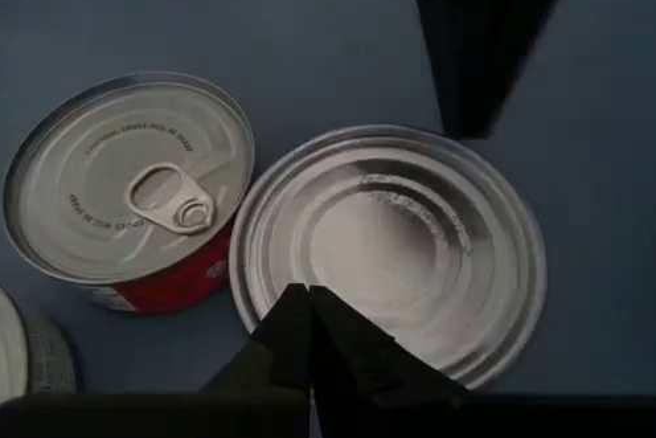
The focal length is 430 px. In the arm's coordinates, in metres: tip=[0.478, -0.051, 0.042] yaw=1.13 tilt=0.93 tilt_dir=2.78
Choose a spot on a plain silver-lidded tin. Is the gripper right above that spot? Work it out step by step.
Plain silver-lidded tin: pixel (385, 250)
Spot straight below the gripper: (317, 344)
Offset right in the picture: about 0.019 m
Offset up in the picture: about 0.010 m
Picture right, in the arm's axes = (cos(yaw), sin(yaw)) = (cos(1.13), sin(1.13)) = (0.427, 0.904)
Picture up, in the arm's axes = (-sin(yaw), cos(yaw)) = (-0.904, 0.427)
Move = offset right * picture right + offset up * picture up = 0.019 * (0.427, 0.904) + 0.010 * (-0.904, 0.427) = (-0.001, 0.021) m
Target = tip + move = (0.478, -0.051) + (-0.001, 0.021) = (0.477, -0.030) m
Length of the move = sqrt((-0.001)^2 + 0.021^2) = 0.021 m
Lined up (within 0.02 m)? 0.021 >= 0.02, so no
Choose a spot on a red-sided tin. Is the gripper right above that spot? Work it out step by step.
Red-sided tin: pixel (135, 189)
Spot straight below the gripper: (317, 344)
Offset right in the picture: about -0.053 m
Offset up in the picture: about 0.039 m
Picture right, in the arm's axes = (cos(yaw), sin(yaw)) = (cos(1.13), sin(1.13)) = (0.427, 0.904)
Picture up, in the arm's axes = (-sin(yaw), cos(yaw)) = (-0.904, 0.427)
Move = offset right * picture right + offset up * picture up = -0.053 * (0.427, 0.904) + 0.039 * (-0.904, 0.427) = (-0.058, -0.031) m
Target = tip + move = (0.478, -0.051) + (-0.058, -0.031) = (0.420, -0.082) m
Length of the move = sqrt((-0.058)^2 + (-0.031)^2) = 0.066 m
Lined up (within 0.02 m)? 0.066 >= 0.02, so no
